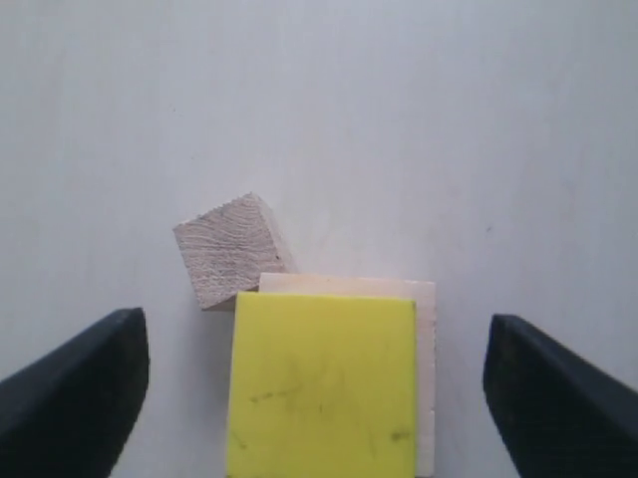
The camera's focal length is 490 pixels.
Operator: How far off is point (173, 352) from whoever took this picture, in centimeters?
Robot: Around 30.4 centimeters.
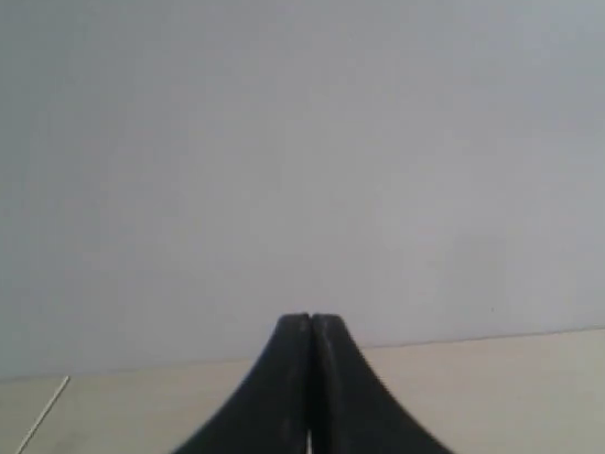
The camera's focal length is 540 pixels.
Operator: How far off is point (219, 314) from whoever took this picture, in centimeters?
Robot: Around 73.3 centimeters.
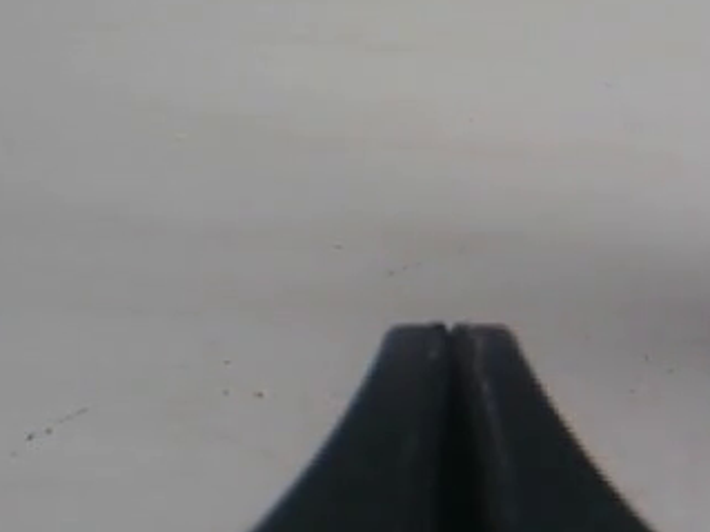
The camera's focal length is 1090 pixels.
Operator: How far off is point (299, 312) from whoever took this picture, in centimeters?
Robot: Around 36.8 centimeters.
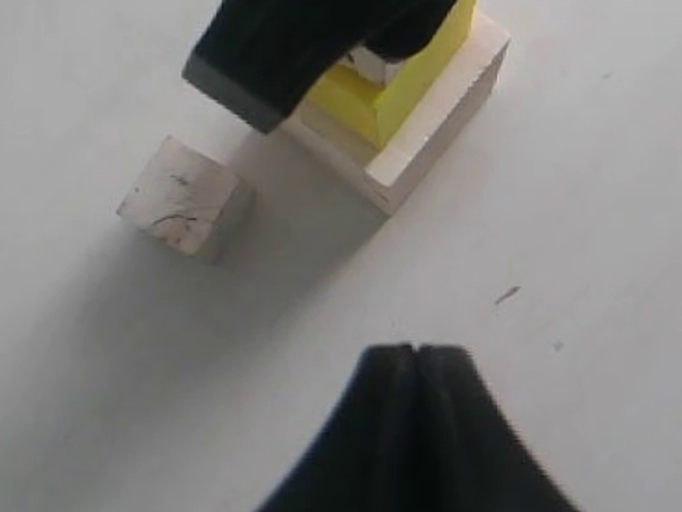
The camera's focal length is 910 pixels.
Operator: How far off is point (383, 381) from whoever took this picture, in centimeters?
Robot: Around 10.4 centimeters.
